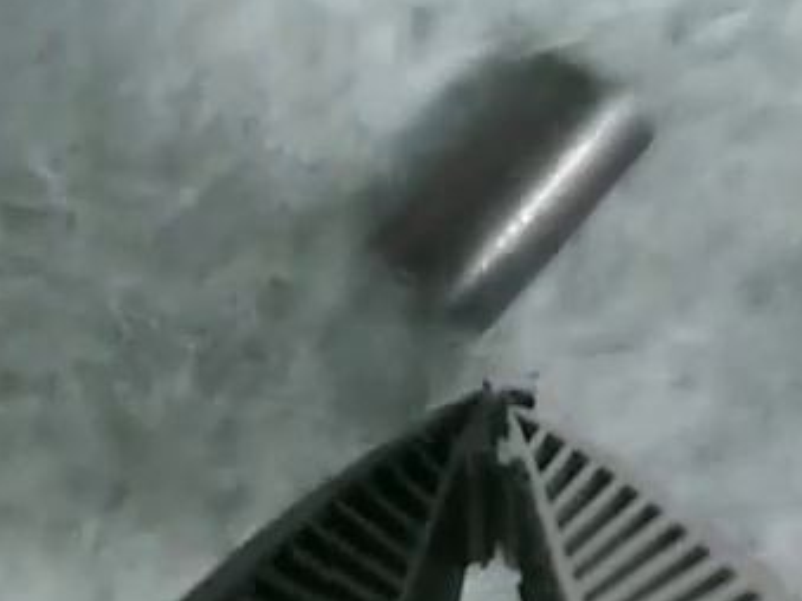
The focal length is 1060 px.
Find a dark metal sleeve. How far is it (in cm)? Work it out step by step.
Location: (514, 171)
Opposite edges: (403, 279), (592, 64)
Apparent size = sqrt((592 - 403)**2 + (279 - 64)**2) = 286 px
Physical size ~ 3.5 cm
Depth = focal length * physical size / apparent size = 1060 * 3.5 / 286 = 13.0 cm
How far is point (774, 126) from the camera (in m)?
0.142
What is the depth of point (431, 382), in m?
0.142
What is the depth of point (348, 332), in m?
0.143
